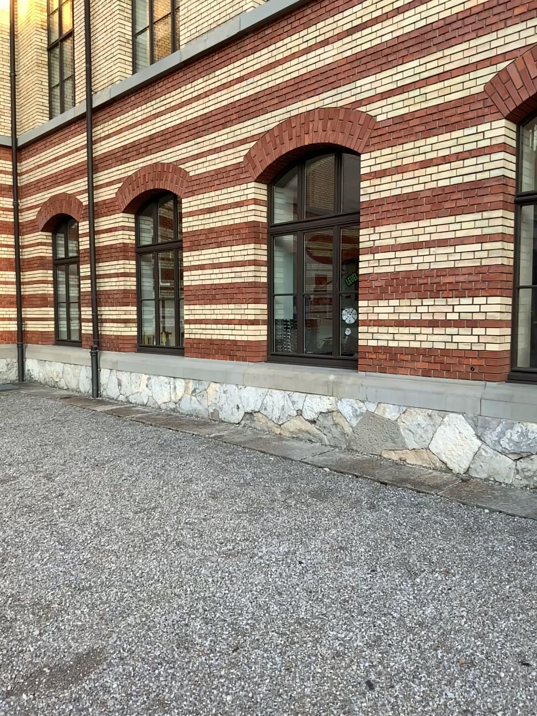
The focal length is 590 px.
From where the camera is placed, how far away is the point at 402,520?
4426 millimetres

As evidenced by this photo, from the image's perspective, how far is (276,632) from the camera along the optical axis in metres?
2.91

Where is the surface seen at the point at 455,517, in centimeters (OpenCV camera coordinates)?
(142, 126, 447)

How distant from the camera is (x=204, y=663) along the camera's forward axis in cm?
266

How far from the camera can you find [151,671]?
8.54ft

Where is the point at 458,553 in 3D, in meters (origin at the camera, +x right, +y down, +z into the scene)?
(1.23, 1.31, 3.82)

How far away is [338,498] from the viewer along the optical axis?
495cm

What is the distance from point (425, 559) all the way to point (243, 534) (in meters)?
1.24

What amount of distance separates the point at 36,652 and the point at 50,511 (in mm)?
1856

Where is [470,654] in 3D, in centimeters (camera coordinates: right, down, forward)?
(93, 140, 272)

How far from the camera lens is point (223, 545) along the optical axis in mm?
3979

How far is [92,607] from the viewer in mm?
3164

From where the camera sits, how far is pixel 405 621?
9.85ft

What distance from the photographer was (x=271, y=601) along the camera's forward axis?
321 centimetres
